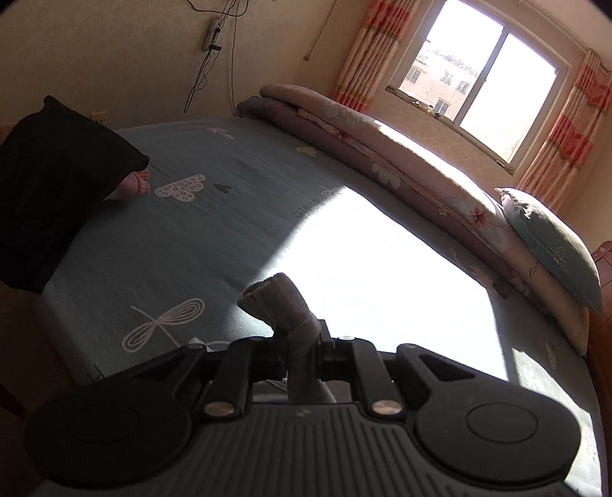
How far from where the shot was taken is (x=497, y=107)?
1.83 meters

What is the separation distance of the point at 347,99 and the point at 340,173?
1682 mm

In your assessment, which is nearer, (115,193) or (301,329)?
(301,329)

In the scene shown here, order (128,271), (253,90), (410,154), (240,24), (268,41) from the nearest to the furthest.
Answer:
(128,271) < (410,154) < (240,24) < (268,41) < (253,90)

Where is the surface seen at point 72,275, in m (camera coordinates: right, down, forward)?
(-0.294, 0.021, 0.275)

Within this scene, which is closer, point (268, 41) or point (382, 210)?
point (382, 210)

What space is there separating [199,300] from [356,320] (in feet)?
0.78

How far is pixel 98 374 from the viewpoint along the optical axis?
0.22m

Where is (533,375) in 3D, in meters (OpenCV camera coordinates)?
(0.615, 0.315, 0.525)

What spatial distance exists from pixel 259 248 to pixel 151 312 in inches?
8.32

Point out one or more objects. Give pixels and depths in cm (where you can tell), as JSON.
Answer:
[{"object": "dark cushion", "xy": [49, 183]}, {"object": "window", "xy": [485, 72]}, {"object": "rolled floral quilt", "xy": [402, 168], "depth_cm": 97.7}]

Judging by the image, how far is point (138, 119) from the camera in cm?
108.6

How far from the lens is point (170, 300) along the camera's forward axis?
324mm

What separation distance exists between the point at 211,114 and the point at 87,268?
1539 millimetres

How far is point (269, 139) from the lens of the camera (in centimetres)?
91.9

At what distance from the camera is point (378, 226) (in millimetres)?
722

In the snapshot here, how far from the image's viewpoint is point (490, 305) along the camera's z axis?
27.33 inches

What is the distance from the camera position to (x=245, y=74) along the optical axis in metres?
1.54
